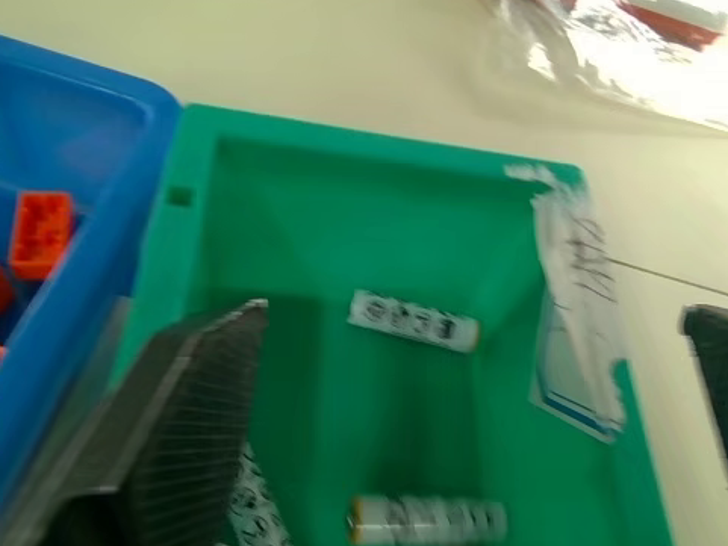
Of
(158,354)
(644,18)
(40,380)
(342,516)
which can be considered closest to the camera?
(158,354)

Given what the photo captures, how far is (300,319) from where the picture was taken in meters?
0.222

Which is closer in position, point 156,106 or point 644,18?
point 156,106

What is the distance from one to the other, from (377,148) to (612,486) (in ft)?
0.353

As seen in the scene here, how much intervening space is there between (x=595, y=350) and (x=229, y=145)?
11.0 centimetres

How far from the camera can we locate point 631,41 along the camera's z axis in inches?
14.11

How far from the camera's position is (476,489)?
204 millimetres

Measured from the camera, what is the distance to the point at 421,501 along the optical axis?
7.55 inches

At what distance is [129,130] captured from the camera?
7.43 inches

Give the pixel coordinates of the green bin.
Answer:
[362, 223]

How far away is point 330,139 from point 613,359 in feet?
0.314

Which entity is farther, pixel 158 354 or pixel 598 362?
pixel 598 362

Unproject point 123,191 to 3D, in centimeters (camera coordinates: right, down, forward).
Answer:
(-6.6, -2.2, 16.6)

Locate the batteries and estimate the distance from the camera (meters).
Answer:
[415, 322], 0.225 meters

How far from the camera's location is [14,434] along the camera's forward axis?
0.414 ft

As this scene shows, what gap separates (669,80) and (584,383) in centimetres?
29.8

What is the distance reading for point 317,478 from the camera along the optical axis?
19.5 cm

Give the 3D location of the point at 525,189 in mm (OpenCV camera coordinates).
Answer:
(49, -25, 181)

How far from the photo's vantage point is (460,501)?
193 millimetres
